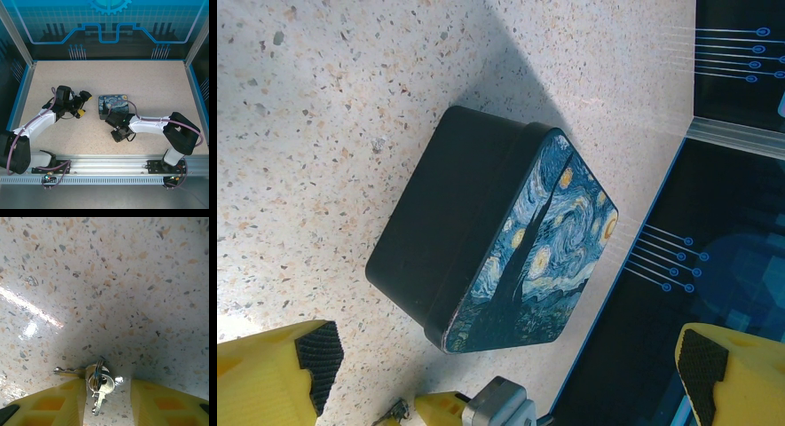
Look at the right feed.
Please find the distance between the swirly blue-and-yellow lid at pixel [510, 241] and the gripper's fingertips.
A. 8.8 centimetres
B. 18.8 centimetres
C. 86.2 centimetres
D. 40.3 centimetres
A
